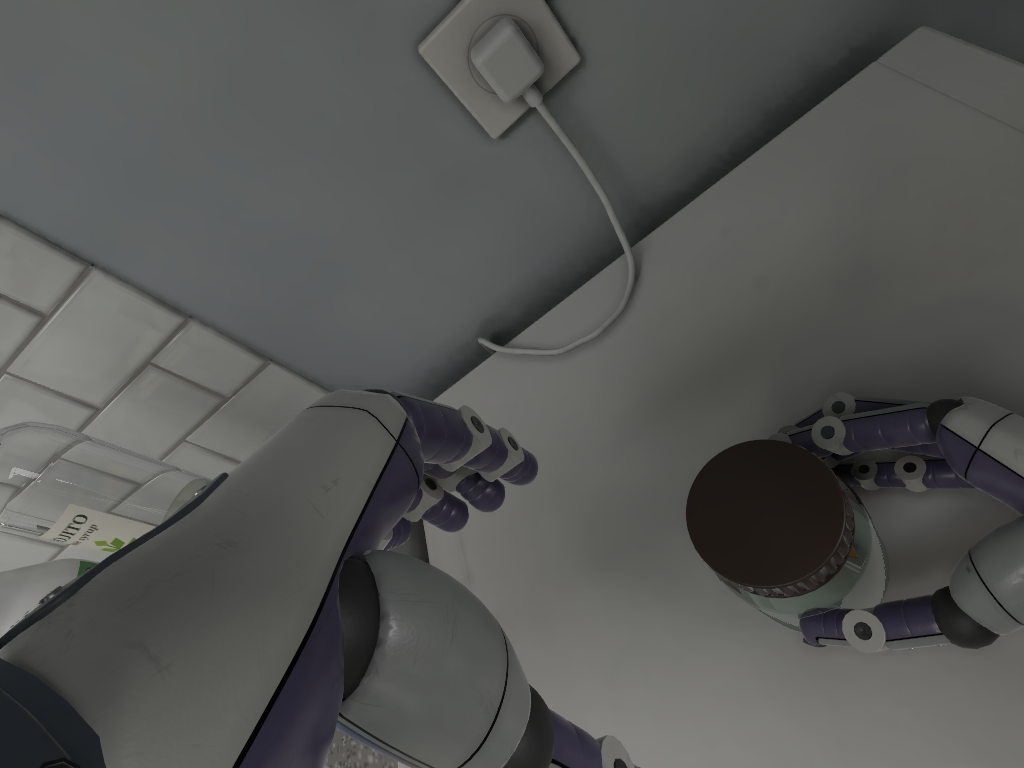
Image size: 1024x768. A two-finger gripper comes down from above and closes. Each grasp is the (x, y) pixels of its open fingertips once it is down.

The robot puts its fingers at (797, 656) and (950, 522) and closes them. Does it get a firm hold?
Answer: No

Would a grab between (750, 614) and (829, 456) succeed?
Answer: Yes

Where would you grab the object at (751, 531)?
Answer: [[711, 592], [853, 462]]

